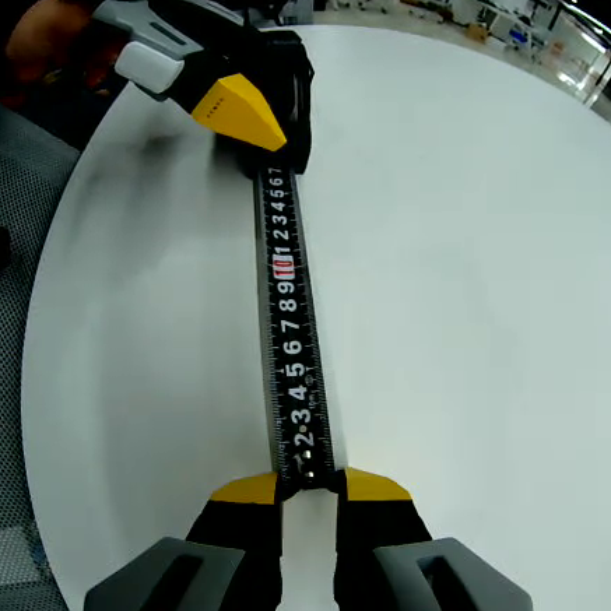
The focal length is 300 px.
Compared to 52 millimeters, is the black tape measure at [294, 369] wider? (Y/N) N
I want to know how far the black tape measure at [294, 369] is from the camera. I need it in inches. Depth: 4.7 inches.
